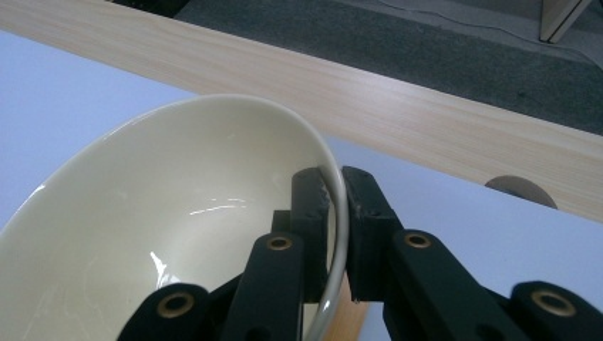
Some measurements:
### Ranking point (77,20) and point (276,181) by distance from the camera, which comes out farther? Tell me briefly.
Comparing how far point (77,20) and point (276,181) are from the camera, the farther is point (77,20).

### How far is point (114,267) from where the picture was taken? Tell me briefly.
Point (114,267) has a depth from the camera of 11.7 centimetres.

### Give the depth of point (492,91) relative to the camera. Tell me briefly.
Point (492,91) lies at roughly 110.8 centimetres from the camera.

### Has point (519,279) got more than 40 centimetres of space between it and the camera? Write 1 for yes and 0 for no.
0

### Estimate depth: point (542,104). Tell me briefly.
Point (542,104) sits 107.9 centimetres from the camera.

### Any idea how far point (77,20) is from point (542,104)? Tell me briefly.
Between point (77,20) and point (542,104), the distance is 132.5 centimetres.

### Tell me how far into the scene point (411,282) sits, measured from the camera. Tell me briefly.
Point (411,282) is at a depth of 5.9 centimetres.

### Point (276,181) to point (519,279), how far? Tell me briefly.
The actual distance between point (276,181) and point (519,279) is close to 13.8 centimetres.

